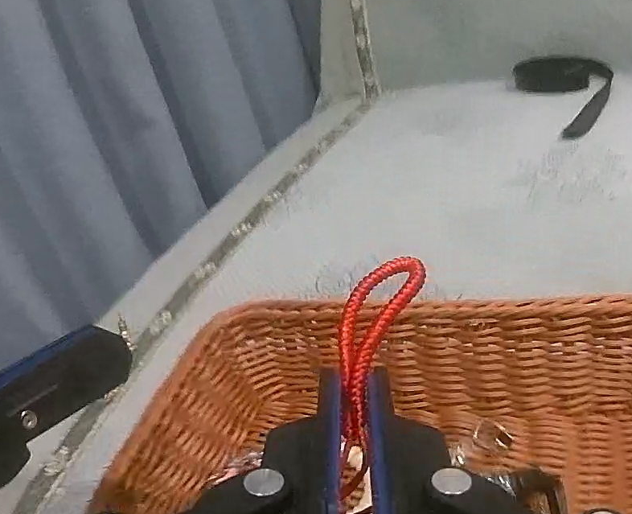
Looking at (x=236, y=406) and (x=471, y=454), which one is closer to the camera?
(x=471, y=454)

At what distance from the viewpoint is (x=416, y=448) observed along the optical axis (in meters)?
0.09

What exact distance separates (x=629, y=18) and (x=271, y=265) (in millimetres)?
799

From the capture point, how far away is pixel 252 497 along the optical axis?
0.243 feet

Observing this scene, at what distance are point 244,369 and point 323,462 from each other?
227 mm

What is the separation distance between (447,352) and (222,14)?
76.6 centimetres

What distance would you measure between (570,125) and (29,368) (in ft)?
2.08

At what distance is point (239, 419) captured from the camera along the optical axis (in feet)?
0.95

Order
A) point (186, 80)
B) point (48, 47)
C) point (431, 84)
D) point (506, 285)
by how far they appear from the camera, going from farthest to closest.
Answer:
point (431, 84)
point (186, 80)
point (48, 47)
point (506, 285)

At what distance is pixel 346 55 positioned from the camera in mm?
992

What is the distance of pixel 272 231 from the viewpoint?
54.7 centimetres

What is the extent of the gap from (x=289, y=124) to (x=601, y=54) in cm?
64.4

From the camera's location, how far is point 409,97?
0.90 meters

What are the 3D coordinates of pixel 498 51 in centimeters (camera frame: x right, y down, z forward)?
(34.5, -39.9, 85.1)

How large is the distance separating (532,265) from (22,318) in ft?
1.77

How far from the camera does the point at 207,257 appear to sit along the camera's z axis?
544 millimetres

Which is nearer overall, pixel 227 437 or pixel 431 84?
pixel 227 437

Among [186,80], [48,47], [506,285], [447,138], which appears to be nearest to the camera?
[506,285]

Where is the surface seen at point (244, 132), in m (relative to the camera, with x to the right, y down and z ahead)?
(-0.128, -0.219, 0.852)

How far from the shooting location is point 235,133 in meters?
0.84

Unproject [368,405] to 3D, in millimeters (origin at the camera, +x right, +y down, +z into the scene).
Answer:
(11, 32, 104)

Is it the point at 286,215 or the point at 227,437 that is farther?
the point at 286,215

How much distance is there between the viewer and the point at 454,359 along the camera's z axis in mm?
253
